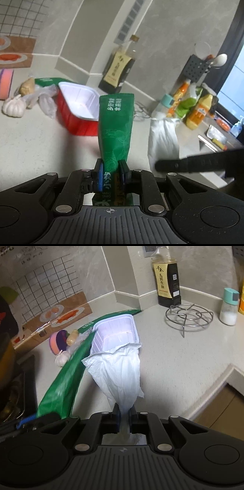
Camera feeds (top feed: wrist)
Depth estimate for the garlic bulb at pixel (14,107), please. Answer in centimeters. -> About 25.5 centimeters.
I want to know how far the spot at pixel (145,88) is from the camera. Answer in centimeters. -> About 69.2 centimeters.
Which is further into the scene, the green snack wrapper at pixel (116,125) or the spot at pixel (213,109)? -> The spot at pixel (213,109).
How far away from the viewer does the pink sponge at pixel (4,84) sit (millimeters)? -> About 264 millimeters.
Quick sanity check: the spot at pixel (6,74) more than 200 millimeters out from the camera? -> Yes.
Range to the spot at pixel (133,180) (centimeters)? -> About 10.0 centimeters.
